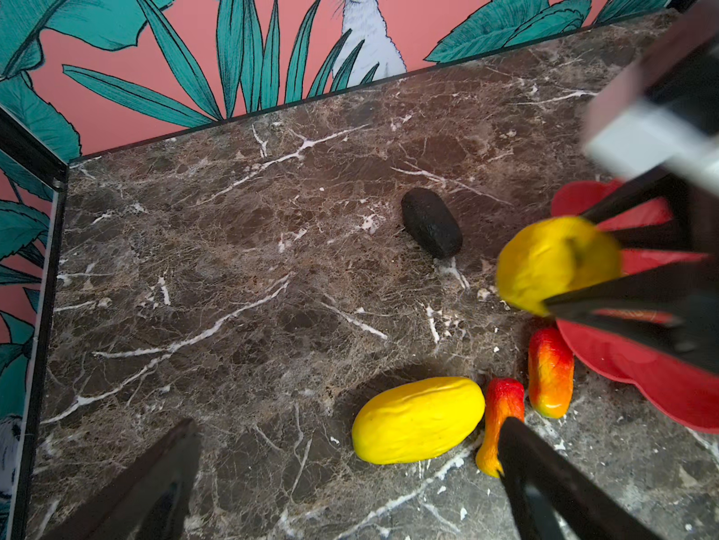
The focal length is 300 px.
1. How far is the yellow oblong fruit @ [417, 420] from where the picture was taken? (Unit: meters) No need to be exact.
0.26 m.
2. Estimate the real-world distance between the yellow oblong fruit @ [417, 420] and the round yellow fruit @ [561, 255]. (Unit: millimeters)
172 mm.
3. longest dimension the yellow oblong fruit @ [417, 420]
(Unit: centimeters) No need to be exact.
12 cm.
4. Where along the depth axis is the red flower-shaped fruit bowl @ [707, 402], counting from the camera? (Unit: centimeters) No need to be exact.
26 cm.
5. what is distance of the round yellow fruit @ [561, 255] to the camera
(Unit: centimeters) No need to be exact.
18 cm.
